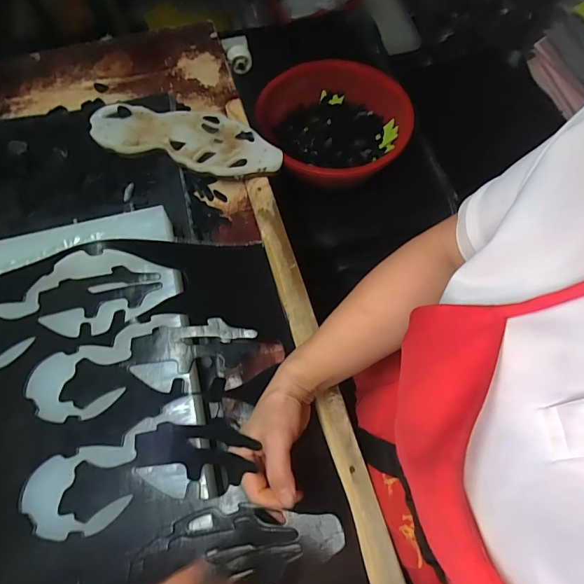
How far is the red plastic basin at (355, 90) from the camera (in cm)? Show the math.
Opposite edges: (254, 121), (414, 121)
Actual span ≈ 43.3 cm
Span in the image = 414 − 254 = 160 px
Focal length ≈ 410 px
Distance from the camera = focal length × actual span / span in the image = 410 × 43.3 / 160 = 111.0 cm
